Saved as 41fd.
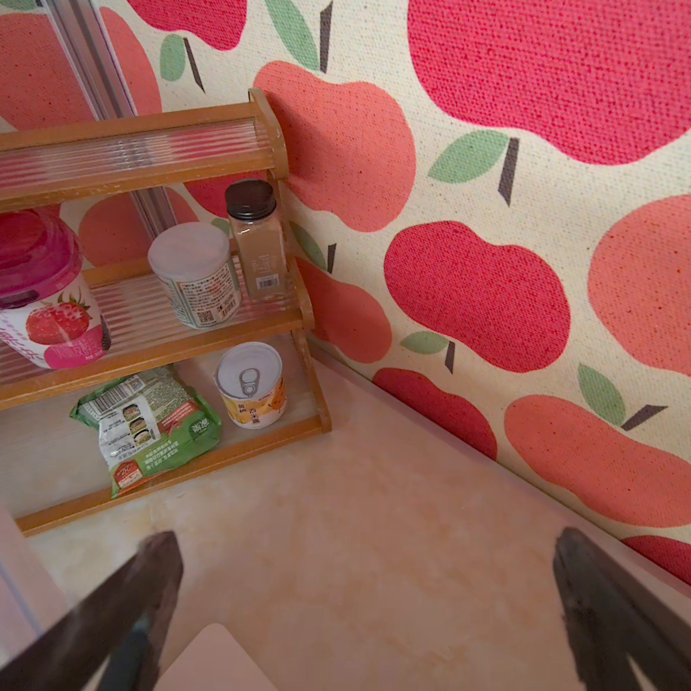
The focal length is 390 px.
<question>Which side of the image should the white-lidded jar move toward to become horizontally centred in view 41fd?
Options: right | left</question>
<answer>right</answer>
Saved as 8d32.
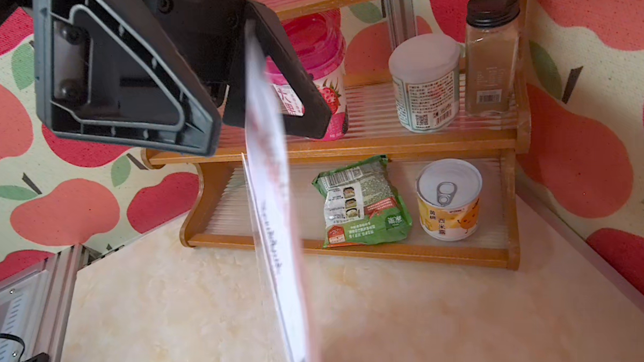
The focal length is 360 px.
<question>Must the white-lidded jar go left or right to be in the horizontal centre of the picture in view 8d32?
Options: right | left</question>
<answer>left</answer>
